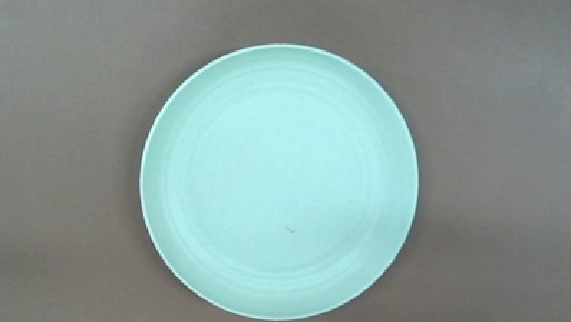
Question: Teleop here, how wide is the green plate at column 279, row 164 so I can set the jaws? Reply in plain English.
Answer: Edge to edge, the green plate at column 279, row 164 spans 8.8 inches.

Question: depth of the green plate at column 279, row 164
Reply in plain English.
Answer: In camera coordinates, the green plate at column 279, row 164 has a depth of 17.9 inches.

